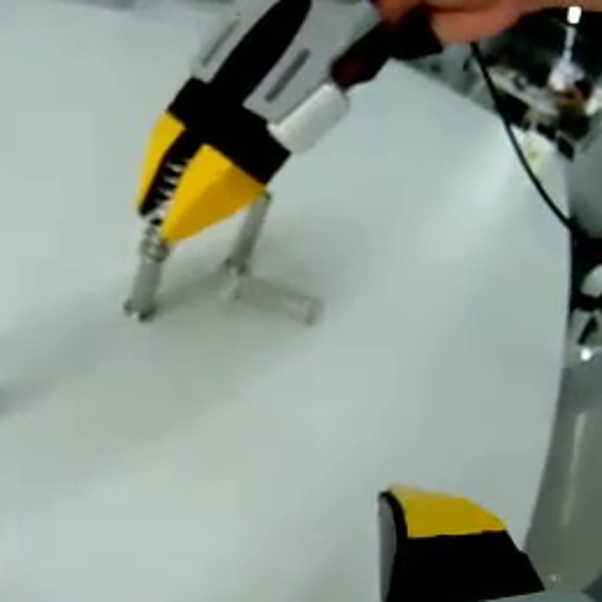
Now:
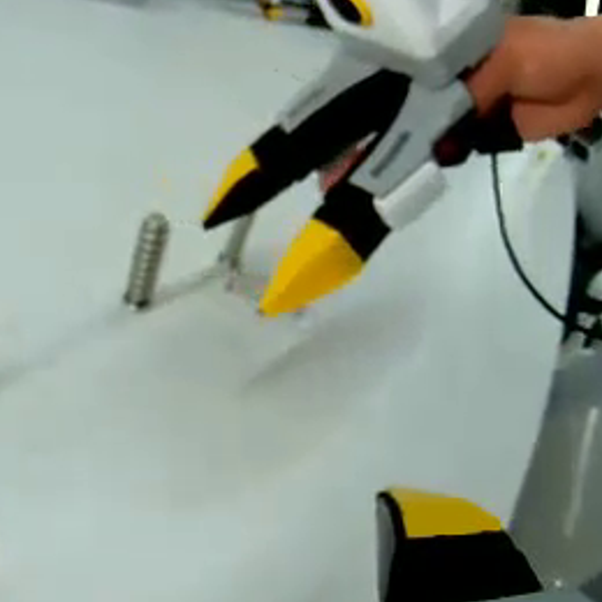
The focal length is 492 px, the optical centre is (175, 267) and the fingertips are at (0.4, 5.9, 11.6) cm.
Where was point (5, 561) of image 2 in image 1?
[4, 564]
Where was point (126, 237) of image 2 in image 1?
[128, 246]
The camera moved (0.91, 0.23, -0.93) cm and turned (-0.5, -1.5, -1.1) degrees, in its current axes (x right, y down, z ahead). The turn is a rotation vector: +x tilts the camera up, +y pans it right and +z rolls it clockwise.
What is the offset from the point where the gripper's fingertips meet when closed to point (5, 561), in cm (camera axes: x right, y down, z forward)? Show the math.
In image 1: (4, 564)
Lens distortion: too large to triangulate
Depth ≈ 15.4 cm
Right of the camera ≈ -6.4 cm
Down from the camera ≈ 11.1 cm
Offset = (right, down, depth) - fingertips = (-6.4, 11.1, 15.4) - (0.4, 5.9, 11.6) = (-6.8, 5.2, 3.8) cm
Between the fingers? no
